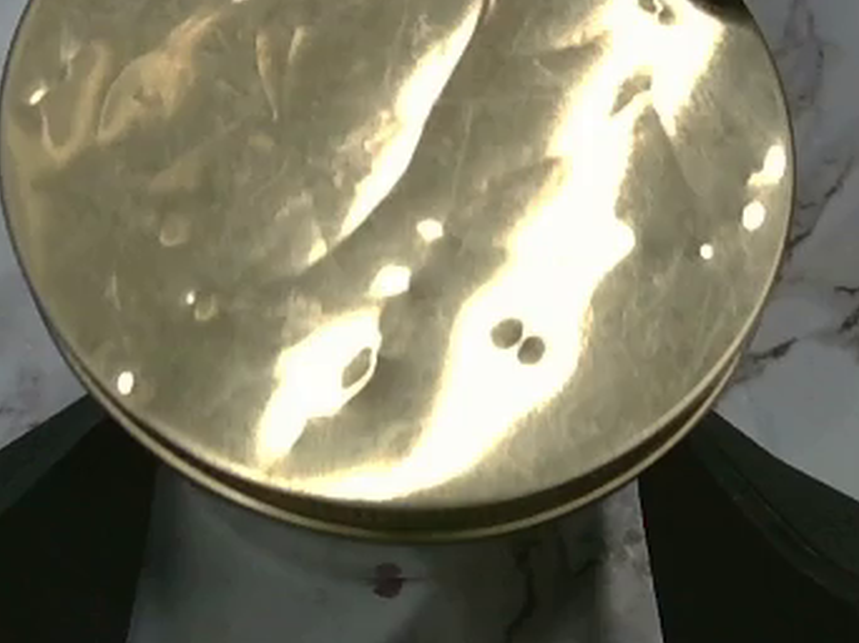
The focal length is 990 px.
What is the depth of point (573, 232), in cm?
9.7
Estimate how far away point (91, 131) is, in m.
0.096
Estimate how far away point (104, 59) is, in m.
0.099
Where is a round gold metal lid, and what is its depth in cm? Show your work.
Pixel: (395, 184)
Opposite edges: (13, 45), (763, 295)
Size in pixels = sqrt((763 - 13)^2 + (295 - 45)^2) = 791 px
Actual size: about 7.9 cm
Distance = focal length * actual size / size in pixels = 990 * 7.9 / 791 = 9.9 cm
